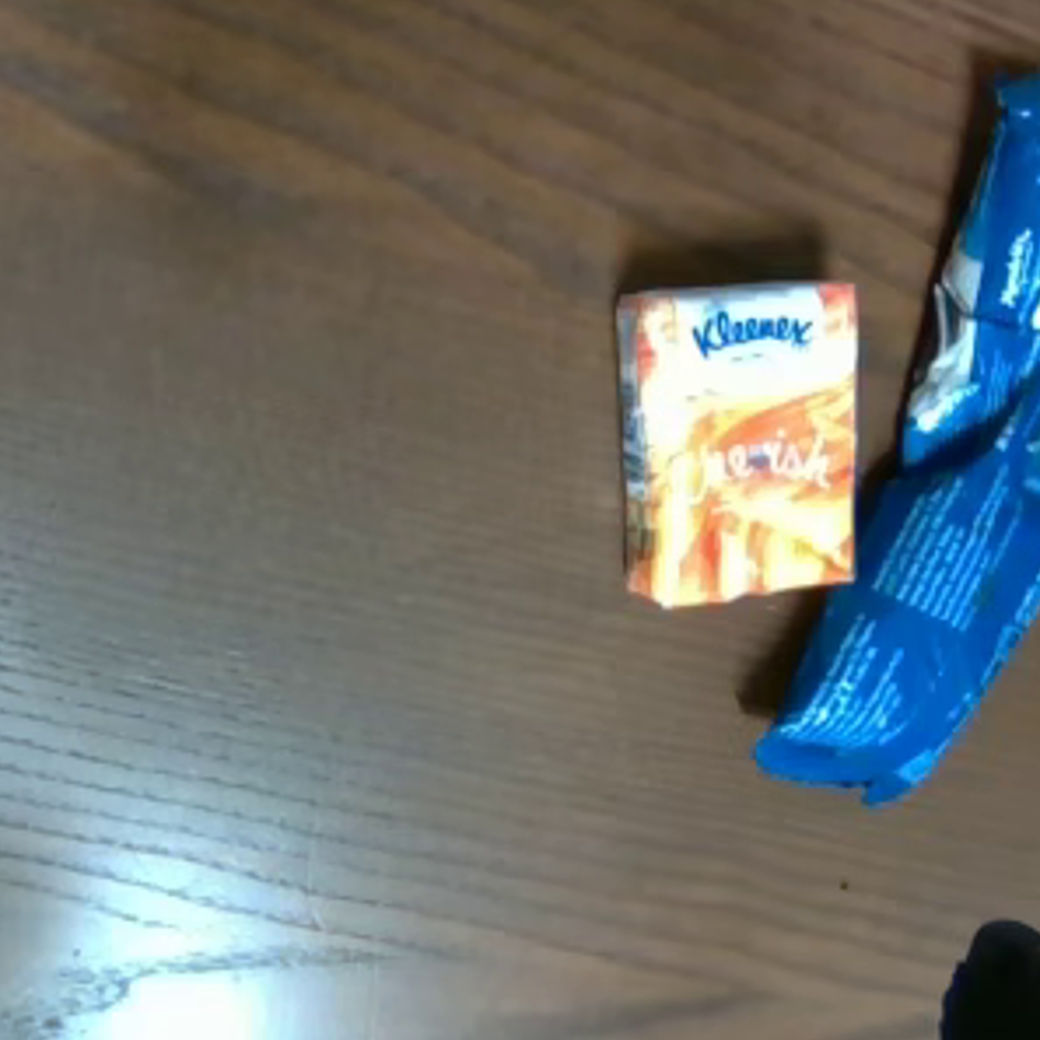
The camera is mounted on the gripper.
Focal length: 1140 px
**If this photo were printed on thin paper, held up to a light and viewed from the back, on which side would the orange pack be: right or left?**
left

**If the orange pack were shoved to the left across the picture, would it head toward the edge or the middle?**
the middle

